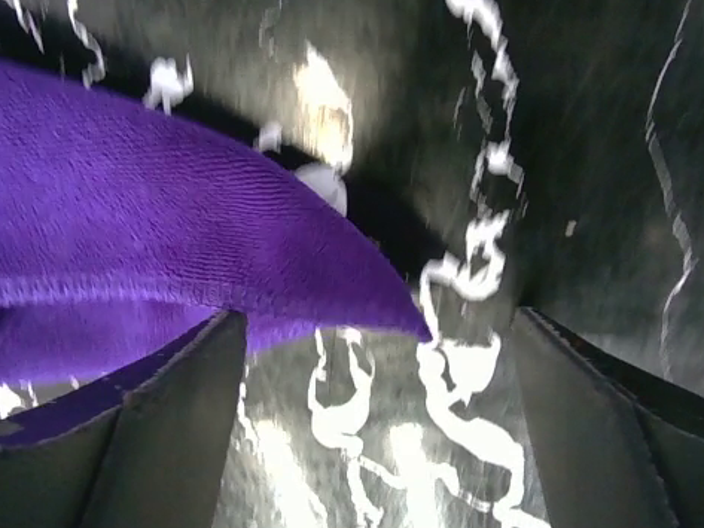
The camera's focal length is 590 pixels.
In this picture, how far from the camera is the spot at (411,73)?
13.0 cm
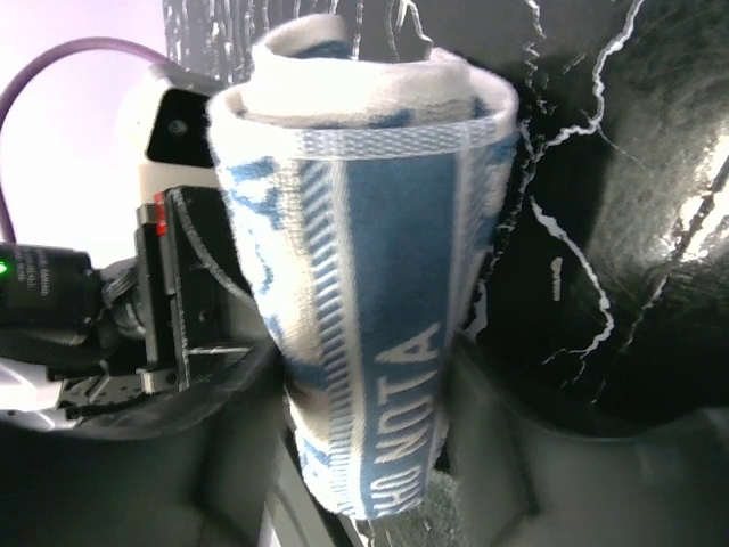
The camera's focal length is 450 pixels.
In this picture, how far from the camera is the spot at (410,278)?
10.0 cm
